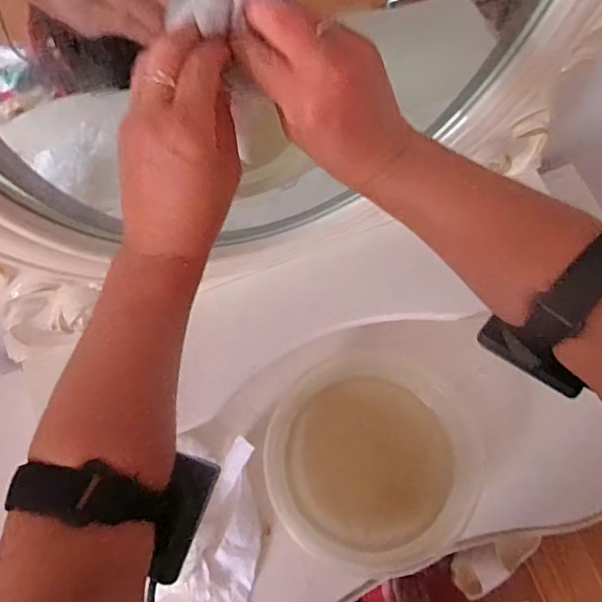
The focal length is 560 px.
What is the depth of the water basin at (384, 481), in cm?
70.3
